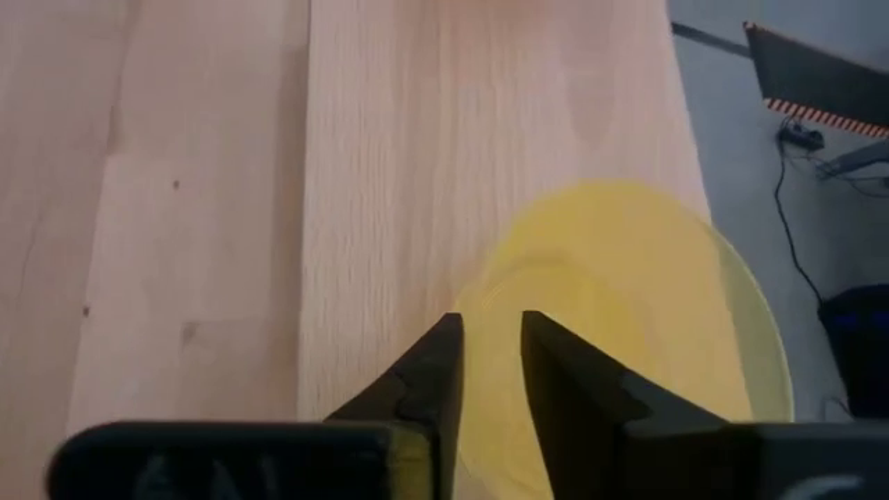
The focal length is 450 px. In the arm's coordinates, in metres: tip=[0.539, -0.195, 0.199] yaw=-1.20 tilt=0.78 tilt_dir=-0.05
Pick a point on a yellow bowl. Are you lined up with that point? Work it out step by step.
Yellow bowl: at (627, 327)
Where the gripper would land if lowered straight down: (349, 377)
Offset right in the picture ≈ 0.076 m
Offset up in the picture ≈ 0.011 m
Picture right, in the arm's axes = (cos(yaw), sin(yaw)) = (cos(-1.20), sin(-1.20)) = (0.362, -0.932)
Picture up, in the arm's axes = (-sin(yaw), cos(yaw)) = (0.932, 0.362)
Move = offset right × picture right + offset up × picture up = 0.076 × (0.362, -0.932) + 0.011 × (0.932, 0.362) = (0.038, -0.067) m
Goal = tip + move = (0.539, -0.195) + (0.038, -0.067) = (0.577, -0.262) m
Distance to move = √(0.038² + (-0.067)²) = 0.077 m
Lined up (within 0.02 m)? 0.077 ≥ 0.02, so no
